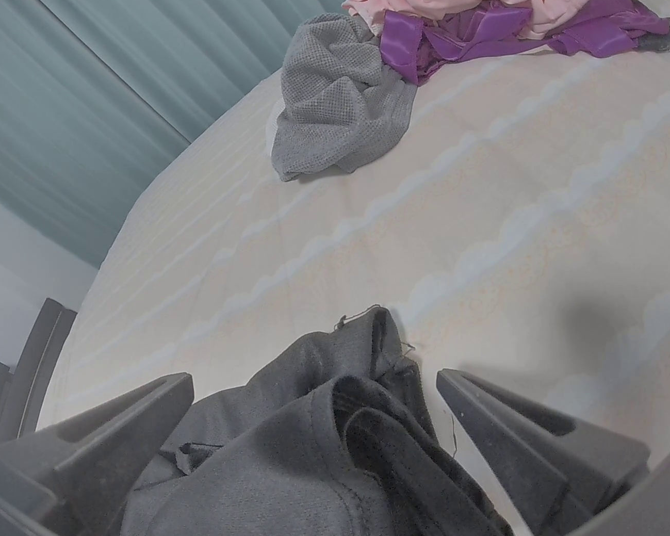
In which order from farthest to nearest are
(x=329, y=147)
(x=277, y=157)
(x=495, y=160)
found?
1. (x=277, y=157)
2. (x=329, y=147)
3. (x=495, y=160)

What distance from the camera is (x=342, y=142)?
204 mm

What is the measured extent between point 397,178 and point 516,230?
9.5 centimetres

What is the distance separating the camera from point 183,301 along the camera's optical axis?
0.886ft

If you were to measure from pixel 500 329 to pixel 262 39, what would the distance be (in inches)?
56.75

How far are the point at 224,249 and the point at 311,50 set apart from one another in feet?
0.713

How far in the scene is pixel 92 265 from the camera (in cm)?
180.0

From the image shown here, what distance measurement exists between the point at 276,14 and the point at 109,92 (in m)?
0.962

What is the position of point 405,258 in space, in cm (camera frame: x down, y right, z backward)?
(-0.5, 4.1, -15.3)

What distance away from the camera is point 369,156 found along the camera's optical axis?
21.3 centimetres

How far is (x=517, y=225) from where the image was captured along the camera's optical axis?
125mm

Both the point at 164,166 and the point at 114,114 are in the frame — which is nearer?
the point at 114,114

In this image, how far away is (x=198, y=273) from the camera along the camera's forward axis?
28.5 cm

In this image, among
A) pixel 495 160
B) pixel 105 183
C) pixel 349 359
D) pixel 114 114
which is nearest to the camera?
pixel 349 359

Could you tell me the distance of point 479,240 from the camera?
0.133 metres

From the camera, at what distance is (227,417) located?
0.146 meters

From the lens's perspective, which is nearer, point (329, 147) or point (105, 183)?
point (329, 147)

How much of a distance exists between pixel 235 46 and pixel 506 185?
140.1cm

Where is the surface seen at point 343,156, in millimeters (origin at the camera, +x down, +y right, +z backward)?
(-92, 8, -211)

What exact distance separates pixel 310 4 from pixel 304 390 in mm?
1458

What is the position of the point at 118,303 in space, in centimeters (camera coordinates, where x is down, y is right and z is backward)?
(7.6, -41.3, -41.9)

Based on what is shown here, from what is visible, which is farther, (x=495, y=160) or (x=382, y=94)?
(x=382, y=94)

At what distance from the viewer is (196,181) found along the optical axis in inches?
20.90
